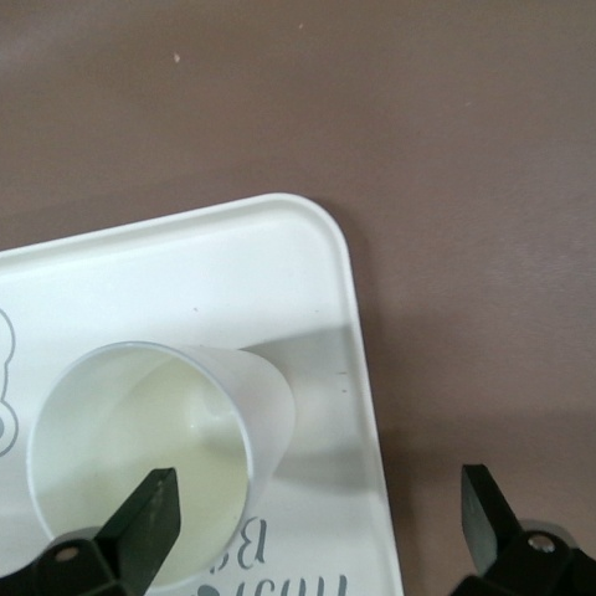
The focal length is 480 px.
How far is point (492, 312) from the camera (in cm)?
21.4
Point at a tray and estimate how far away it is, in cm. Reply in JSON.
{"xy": [251, 273], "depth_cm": 22.9}
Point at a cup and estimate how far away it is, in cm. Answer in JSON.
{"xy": [134, 409], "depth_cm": 20.4}
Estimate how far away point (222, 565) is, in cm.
23.0
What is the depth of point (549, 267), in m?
0.210
